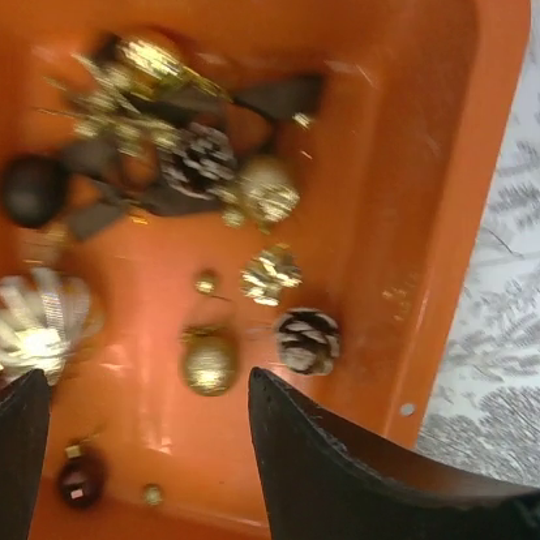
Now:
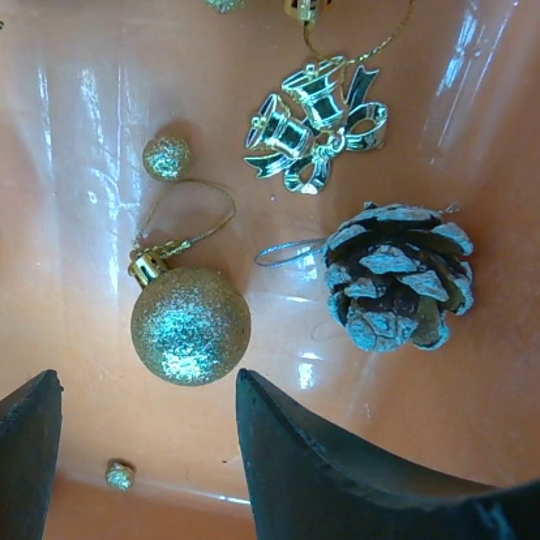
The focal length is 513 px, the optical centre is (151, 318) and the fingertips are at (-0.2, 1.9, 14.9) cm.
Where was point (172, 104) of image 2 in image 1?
[208, 262]
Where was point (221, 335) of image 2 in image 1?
[227, 365]
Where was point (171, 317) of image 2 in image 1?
[202, 356]
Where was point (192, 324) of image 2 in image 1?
[212, 360]
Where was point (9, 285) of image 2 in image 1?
[117, 346]
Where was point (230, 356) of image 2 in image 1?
[229, 377]
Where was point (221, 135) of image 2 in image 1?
[229, 276]
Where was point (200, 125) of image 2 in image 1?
[220, 272]
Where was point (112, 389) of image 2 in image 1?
[157, 421]
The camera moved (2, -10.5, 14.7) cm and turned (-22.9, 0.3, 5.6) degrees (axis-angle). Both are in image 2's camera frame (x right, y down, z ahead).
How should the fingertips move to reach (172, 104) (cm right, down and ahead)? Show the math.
Same point in image 1: (208, 262)
Lens distortion: small
Without the rotation = (208, 262) rotated by (22.9, -0.3, -5.6) degrees = (195, 26)
Disparity in y = 26 − 104 = -78 px
Pixels from centre = 26 − 318 = -292 px
Depth = (focal length × move down − pixels from centre × move ahead) ÷ disparity = (513 × (-10.5) − (-292) × 14.7) ÷ (-78) = (-5386.5 − (-4292.4)) ÷ (-78) = -1094.1 ÷ (-78) = 14.0 cm
Right of the camera = (x − centre x) × depth ÷ focal length = (172 − 151) × 14.0 ÷ 513 = 0.6 cm
Down from the camera = (y − centre y) × depth ÷ focal length = (104 − 318) × 14.0 ÷ 513 = -5.8 cm
From the fingertips = (right, down, depth) − fingertips = (0.6, -5.8, 14.0) − (-0.2, 1.9, 14.9) = (0.8, -7.7, -0.9) cm
Would the fingertips close on that exact spot? no
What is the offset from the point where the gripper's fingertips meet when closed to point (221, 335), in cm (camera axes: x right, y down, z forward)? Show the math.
Same point in image 1: (227, 365)
Lens distortion: small
Without the rotation = (227, 365) rotated by (22.9, -0.3, -5.6) degrees = (222, 147)
Disparity in y = 147 − 335 = -188 px
Pixels from centre = 147 − 318 = -171 px
Depth = (focal length × move down − pixels from centre × move ahead) ÷ disparity = (513 × (-10.5) − (-171) × 14.7) ÷ (-188) = (-5386.5 − (-2513.7)) ÷ (-188) = -2872.8 ÷ (-188) = 15.3 cm
Right of the camera = (x − centre x) × depth ÷ focal length = (221 − 151) × 15.3 ÷ 513 = 2.1 cm
Down from the camera = (y − centre y) × depth ÷ focal length = (335 − 318) × 15.3 ÷ 513 = 0.5 cm
From the fingertips = (right, down, depth) − fingertips = (2.1, 0.5, 15.3) − (-0.2, 1.9, 14.9) = (2.3, -1.4, 0.4) cm
Would the fingertips close on that exact spot? maybe
